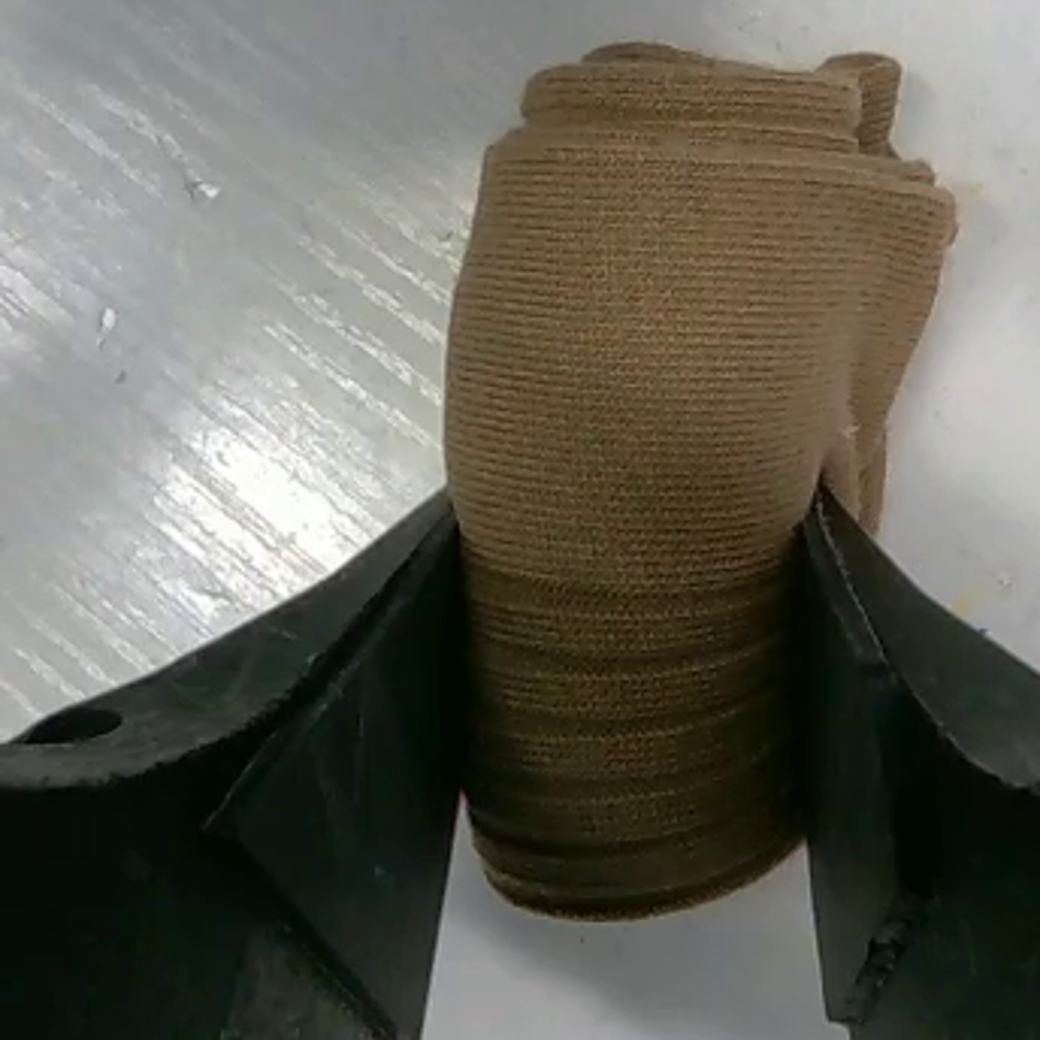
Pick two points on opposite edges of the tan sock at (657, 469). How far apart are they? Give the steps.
True size ≈ 9.0 cm
Endpoints: (556, 915), (749, 63)
Size in pixels = sqrt((749 - 556)^2 + (915 - 63)^2) = 874 px
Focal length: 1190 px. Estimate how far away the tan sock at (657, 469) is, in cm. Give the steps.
Distance = focal length * true size / size in pixels = 1190 * 9.0 / 874 = 12.3 cm
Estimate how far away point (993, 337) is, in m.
0.160
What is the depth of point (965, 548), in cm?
16.0
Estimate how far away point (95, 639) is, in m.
0.158
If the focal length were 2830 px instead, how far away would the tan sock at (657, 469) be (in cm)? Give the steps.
Distance = focal length * true size / size in pixels = 2830 * 9.0 / 874 = 29.1 cm
